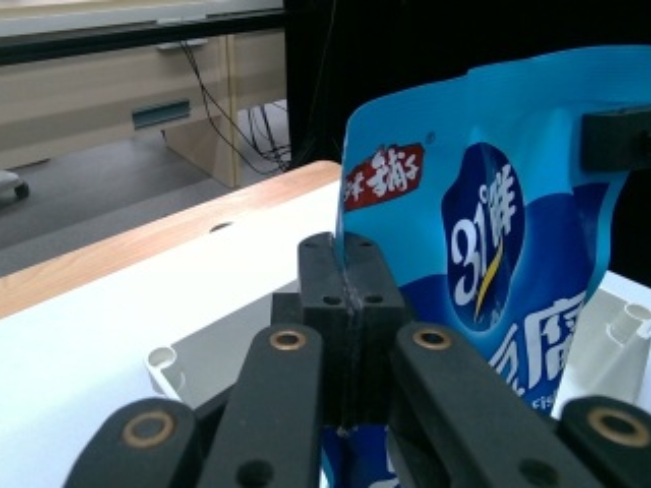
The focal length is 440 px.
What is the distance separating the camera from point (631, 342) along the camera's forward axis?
1.034 ft

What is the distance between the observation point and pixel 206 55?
1.484 meters

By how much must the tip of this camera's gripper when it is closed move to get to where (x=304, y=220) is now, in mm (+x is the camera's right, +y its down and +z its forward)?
(-27, -36, 429)

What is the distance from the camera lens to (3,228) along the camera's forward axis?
150.2 centimetres

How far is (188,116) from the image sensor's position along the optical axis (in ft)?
5.109

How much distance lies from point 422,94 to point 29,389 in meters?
0.355

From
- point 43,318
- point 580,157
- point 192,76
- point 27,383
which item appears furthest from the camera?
point 192,76

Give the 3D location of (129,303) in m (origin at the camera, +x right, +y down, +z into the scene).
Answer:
(-0.187, 0.057, 0.405)

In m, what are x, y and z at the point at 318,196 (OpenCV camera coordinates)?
(-0.011, -0.064, 0.593)

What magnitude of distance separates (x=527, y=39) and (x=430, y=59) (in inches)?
12.03

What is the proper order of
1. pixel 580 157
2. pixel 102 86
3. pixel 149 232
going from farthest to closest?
1. pixel 102 86
2. pixel 149 232
3. pixel 580 157

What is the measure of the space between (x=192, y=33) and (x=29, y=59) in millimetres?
389

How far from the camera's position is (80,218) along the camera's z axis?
62.39 inches

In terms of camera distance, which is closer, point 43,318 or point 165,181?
point 43,318

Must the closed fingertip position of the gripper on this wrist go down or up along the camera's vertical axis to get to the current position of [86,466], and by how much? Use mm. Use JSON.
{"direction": "down", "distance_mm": 17}

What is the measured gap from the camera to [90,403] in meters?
0.317

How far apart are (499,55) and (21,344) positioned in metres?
1.267

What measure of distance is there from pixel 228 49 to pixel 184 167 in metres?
0.632

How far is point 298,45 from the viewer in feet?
4.610

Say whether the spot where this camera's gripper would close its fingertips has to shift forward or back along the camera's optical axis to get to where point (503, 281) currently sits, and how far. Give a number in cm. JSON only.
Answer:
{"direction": "forward", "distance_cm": 6.4}

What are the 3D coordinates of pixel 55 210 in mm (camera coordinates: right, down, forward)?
(-1038, -130, 1613)

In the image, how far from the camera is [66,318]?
1.259ft

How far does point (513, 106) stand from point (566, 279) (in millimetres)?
70

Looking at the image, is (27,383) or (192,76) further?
(192,76)

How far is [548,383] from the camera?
19.2 cm

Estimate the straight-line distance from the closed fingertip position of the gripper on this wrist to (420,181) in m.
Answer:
0.058

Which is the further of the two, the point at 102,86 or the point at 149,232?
the point at 102,86
